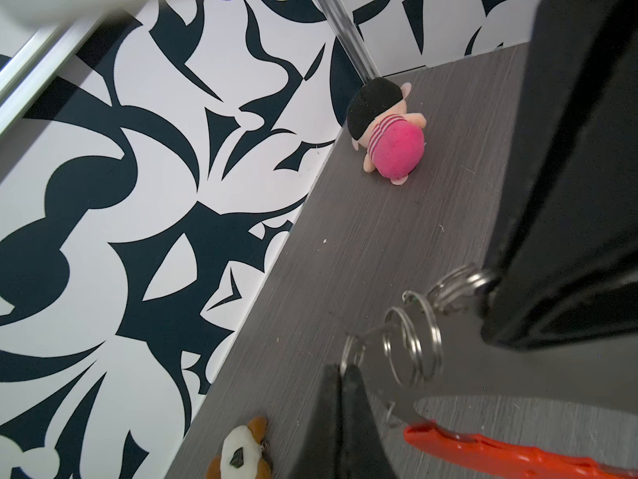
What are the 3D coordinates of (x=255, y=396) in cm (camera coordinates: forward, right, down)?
(44.8, -9.9, 23.5)

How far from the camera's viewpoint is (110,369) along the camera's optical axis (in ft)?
1.505

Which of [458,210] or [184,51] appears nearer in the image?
[458,210]

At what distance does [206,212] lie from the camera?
50.7cm

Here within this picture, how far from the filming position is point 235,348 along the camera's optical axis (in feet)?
1.741

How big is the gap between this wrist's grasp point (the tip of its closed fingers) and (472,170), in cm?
37.6

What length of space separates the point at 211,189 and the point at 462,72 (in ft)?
1.644

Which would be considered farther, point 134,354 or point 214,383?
point 214,383

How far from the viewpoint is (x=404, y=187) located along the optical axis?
43.5 centimetres

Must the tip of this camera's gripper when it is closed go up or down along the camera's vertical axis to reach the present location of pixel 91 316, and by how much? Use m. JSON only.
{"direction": "down", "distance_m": 0.060}

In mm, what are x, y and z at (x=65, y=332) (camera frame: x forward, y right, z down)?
(417, -359, 123)

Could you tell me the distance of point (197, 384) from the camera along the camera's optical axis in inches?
21.59

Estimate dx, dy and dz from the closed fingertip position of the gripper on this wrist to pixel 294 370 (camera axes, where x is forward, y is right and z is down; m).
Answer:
(0.326, -0.042, 0.139)

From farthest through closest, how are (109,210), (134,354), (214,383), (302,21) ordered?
(302,21) > (214,383) > (134,354) > (109,210)

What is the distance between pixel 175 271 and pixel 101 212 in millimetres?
134

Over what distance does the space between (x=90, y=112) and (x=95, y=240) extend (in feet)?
0.548

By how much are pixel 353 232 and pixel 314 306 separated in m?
0.134

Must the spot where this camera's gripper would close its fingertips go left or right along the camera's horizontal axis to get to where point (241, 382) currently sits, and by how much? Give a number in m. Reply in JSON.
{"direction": "left", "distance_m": 0.137}

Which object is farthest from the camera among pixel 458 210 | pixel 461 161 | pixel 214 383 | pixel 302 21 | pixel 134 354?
pixel 302 21

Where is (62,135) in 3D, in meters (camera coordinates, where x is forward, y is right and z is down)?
(0.373, -0.335, -0.128)

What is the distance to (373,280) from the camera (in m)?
0.397

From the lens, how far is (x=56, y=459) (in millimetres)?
436

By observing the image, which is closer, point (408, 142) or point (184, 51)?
point (408, 142)

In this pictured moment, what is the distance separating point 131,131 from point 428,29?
1.900 feet

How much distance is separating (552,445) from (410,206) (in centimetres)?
29.1

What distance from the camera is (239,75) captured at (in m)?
0.501

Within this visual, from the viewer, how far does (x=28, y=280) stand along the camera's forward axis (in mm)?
384
